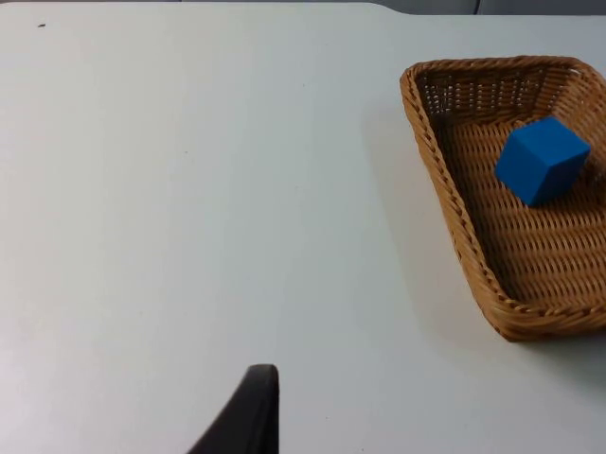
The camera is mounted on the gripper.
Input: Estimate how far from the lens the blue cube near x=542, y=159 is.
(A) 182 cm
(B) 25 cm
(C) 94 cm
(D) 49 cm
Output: (D)
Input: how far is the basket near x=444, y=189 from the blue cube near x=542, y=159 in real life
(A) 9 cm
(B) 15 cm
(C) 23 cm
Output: (A)
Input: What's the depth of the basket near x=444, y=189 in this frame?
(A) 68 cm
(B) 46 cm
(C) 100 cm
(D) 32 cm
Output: (B)
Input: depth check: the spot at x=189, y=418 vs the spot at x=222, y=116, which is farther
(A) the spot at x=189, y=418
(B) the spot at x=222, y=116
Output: (B)
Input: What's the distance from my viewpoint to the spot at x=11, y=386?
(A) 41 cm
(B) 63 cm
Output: (A)
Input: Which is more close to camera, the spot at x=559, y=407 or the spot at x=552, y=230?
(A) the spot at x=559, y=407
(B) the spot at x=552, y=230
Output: (A)
